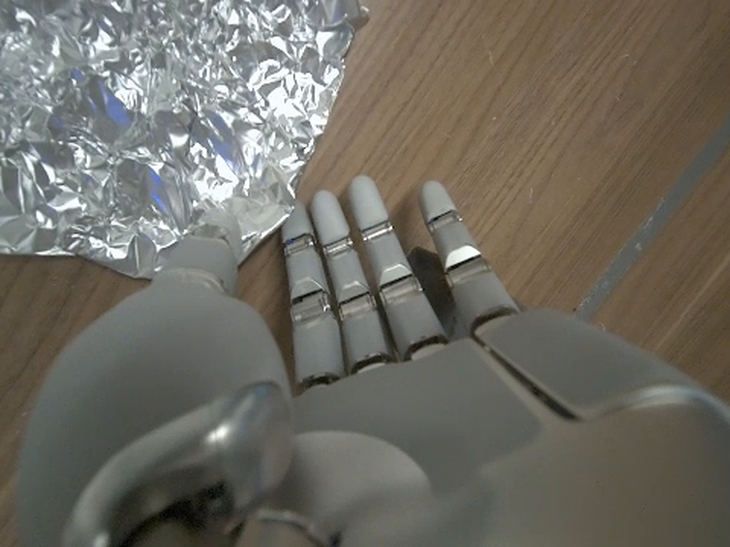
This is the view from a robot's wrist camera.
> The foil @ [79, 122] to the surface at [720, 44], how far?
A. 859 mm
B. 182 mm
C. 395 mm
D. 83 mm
C
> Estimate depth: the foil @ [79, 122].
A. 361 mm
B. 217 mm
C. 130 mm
C
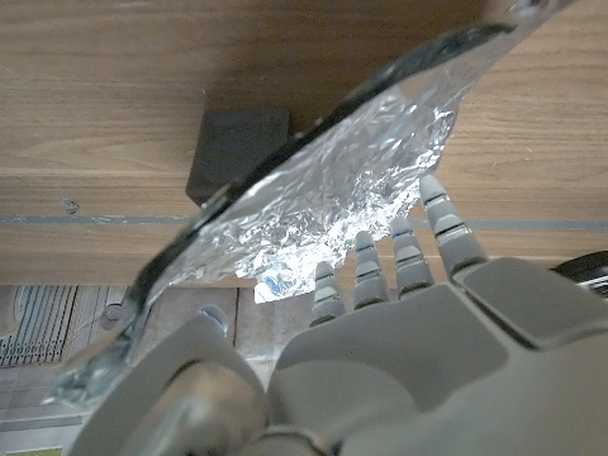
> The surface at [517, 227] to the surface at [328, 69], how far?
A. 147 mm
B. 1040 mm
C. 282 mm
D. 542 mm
C
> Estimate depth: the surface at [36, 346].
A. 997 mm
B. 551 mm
B
